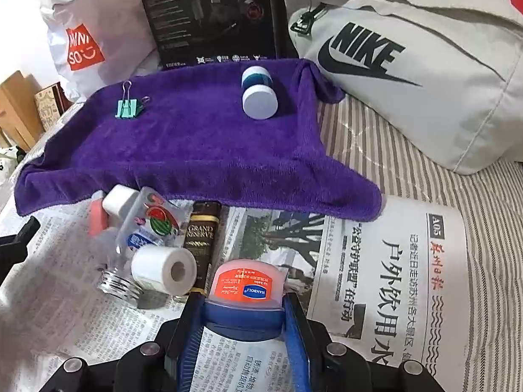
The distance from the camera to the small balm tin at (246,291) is 4 inches.
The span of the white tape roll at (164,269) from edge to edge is 1 inch.
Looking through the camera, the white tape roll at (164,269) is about 6 inches away.
